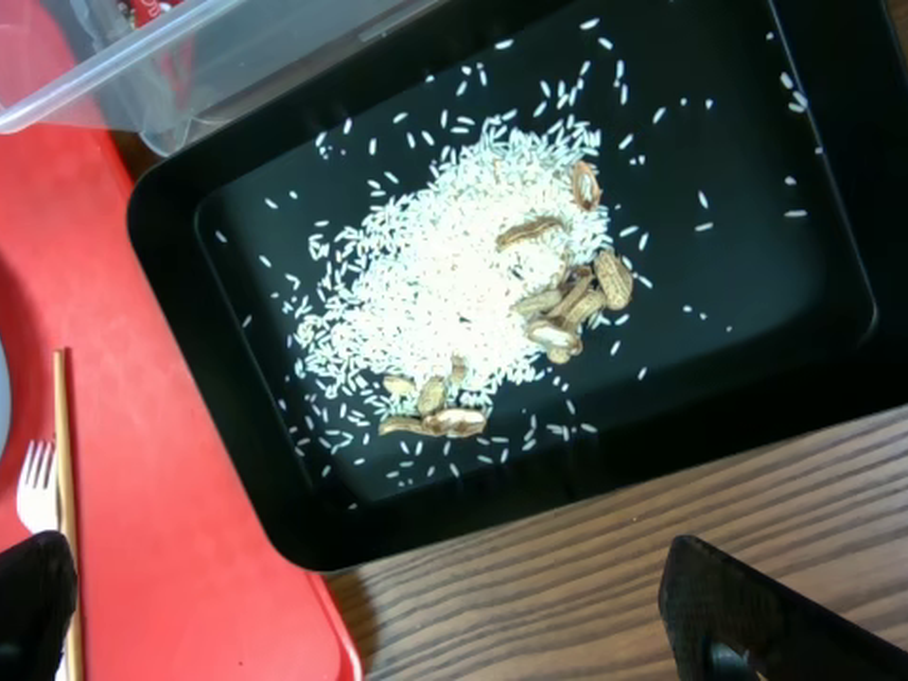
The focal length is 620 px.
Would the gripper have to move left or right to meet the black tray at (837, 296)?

That's right.

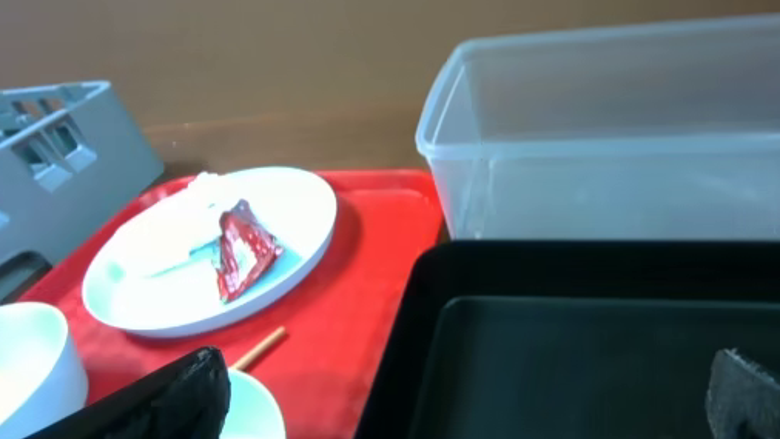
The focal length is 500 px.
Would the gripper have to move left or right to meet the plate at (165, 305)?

That's left.

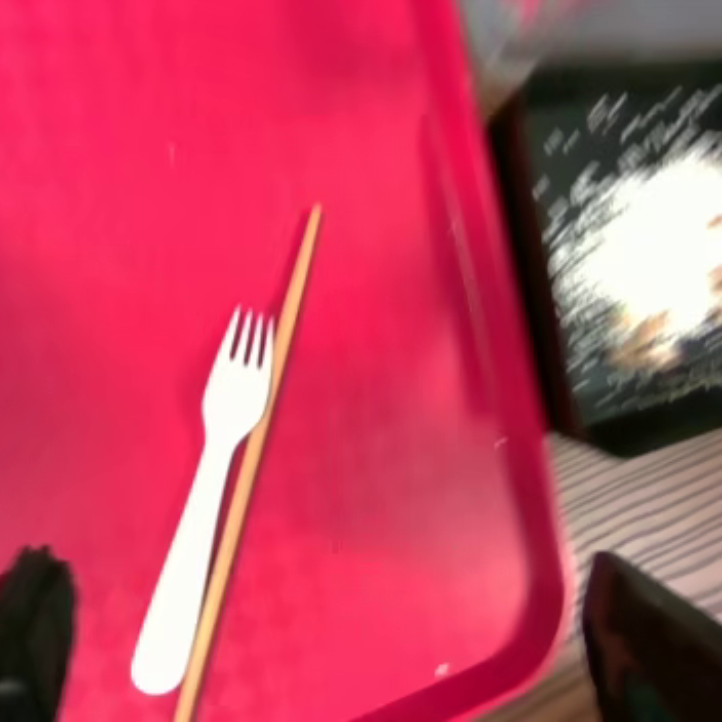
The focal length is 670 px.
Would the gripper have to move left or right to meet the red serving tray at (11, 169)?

That's left.

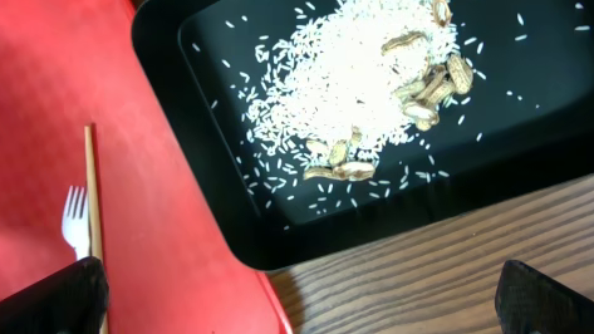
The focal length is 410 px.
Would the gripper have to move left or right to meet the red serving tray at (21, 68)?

That's left.

